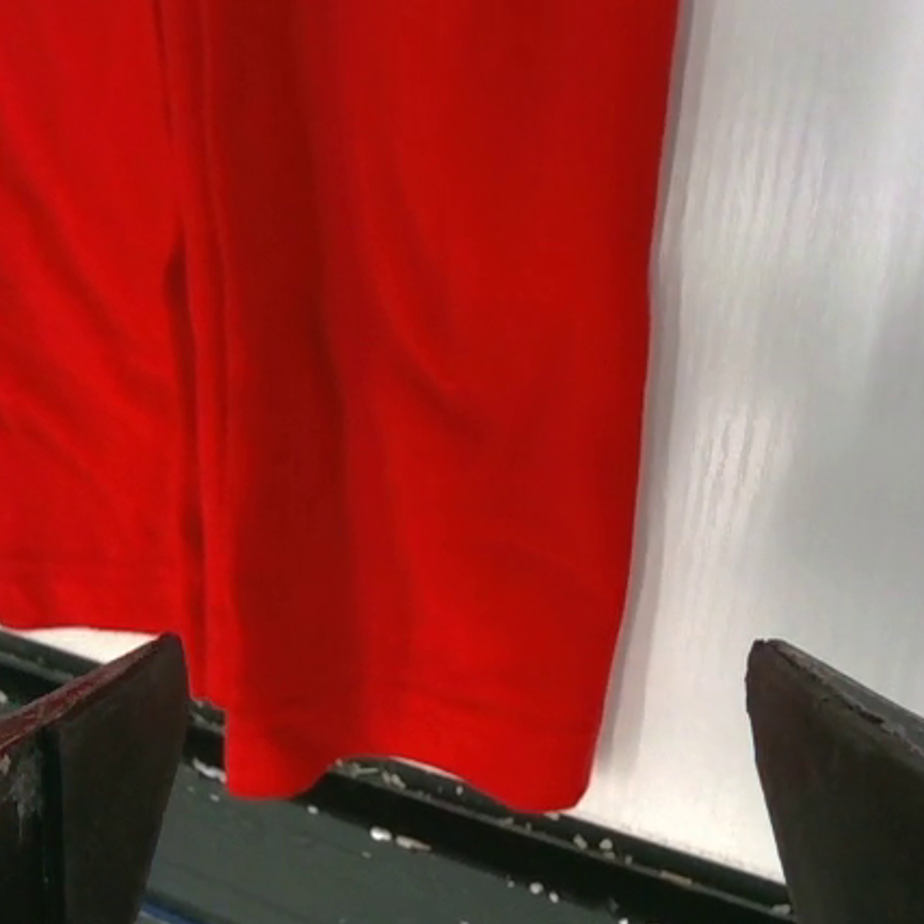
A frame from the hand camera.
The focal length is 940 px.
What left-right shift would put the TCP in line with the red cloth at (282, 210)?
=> The arm's lateral step to align the jaws with the red cloth is 1.6 inches to the left.
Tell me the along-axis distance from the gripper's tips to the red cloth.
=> The forward offset of the red cloth from the gripper's fingertips along the gripper's axis is 4.0 inches.
